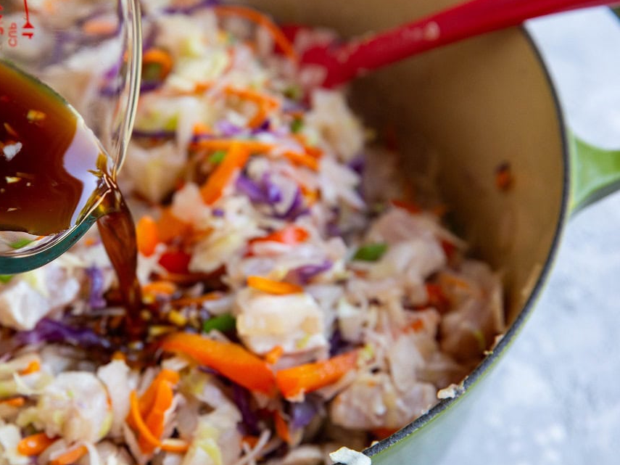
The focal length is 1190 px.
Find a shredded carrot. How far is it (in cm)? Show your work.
Position in the image: (257, 149)
Opposite edges: (192, 143), (317, 160)
Size in the image = sqrt((317 - 192)^2 + (160 - 143)^2) = 126 px
Physical size ≈ 4.4 cm
Depth = focal length * physical size / size in the image = 1190 * 4.4 / 126 = 41.6 cm
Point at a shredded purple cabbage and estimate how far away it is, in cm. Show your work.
Position in the image: (62, 335)
Opposite edges: (17, 334), (108, 340)
Size in the image = sqrt((108 - 17)^2 + (340 - 334)^2) = 91 px
Physical size ≈ 2.9 cm
Depth = focal length * physical size / size in the image = 1190 * 2.9 / 91 = 37.9 cm
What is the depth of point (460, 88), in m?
0.441
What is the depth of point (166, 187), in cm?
42.1
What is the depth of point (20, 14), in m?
0.361
